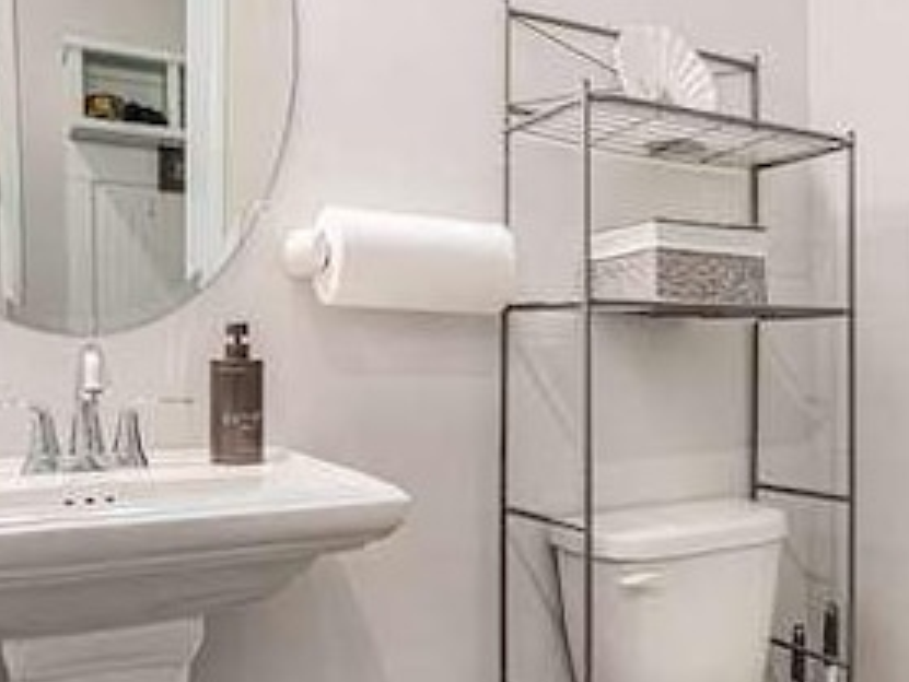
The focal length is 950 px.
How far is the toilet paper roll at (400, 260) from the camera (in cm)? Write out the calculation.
Endpoints: (281, 253), (517, 271)
True size ≈ 35.4 cm
Size in pixels = √((517 − 281)² + (271 − 253)²) = 237 px
Depth = focal length × true size ÷ size in pixels = 950 × 35.4 ÷ 237 = 141.9 cm
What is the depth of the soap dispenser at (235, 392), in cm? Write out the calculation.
Endpoints: (237, 320), (236, 466)
True size ≈ 20.3 cm
Size in pixels = √((237 − 236)² + (466 − 320)²) = 146 px
Depth = focal length × true size ÷ size in pixels = 950 × 20.3 ÷ 146 = 132.1 cm
